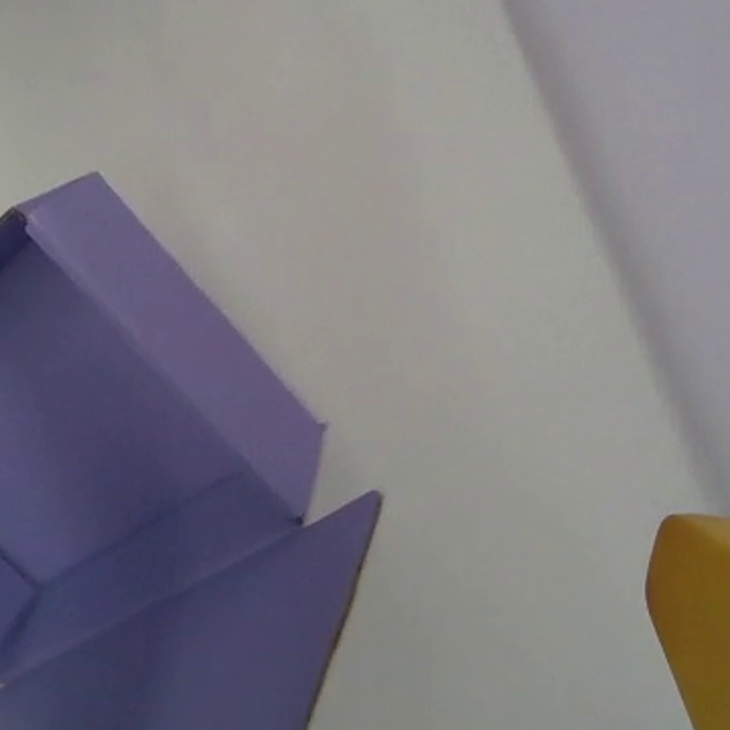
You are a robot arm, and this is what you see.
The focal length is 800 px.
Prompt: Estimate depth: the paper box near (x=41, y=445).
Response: 308 mm

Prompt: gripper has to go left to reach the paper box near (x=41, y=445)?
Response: yep

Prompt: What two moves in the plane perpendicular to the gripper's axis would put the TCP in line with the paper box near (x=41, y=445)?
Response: left by 82 mm and down by 127 mm

